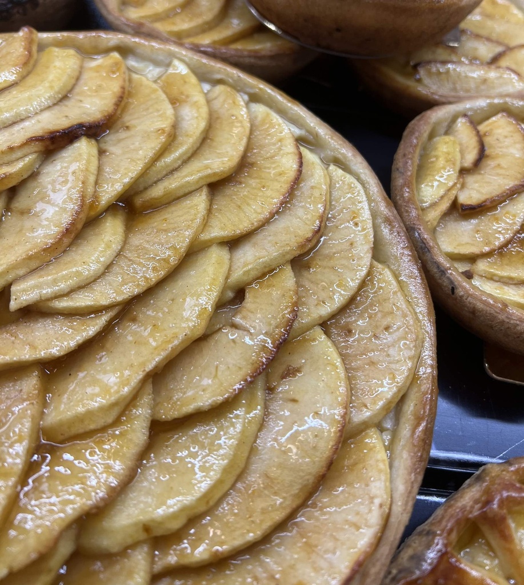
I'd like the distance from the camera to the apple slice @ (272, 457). approx. 189 millimetres
